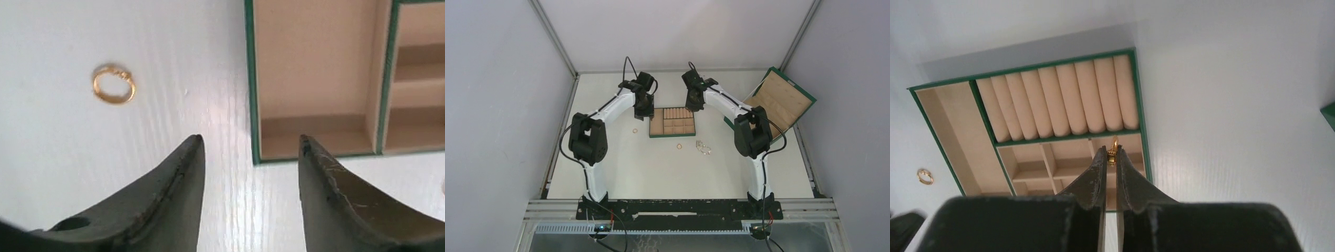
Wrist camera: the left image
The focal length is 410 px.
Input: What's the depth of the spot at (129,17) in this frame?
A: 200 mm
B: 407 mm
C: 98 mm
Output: A
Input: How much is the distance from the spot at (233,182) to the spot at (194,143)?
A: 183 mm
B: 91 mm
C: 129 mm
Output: C
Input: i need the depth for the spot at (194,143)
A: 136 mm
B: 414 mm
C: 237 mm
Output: A
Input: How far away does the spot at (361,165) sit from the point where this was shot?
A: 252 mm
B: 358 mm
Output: A
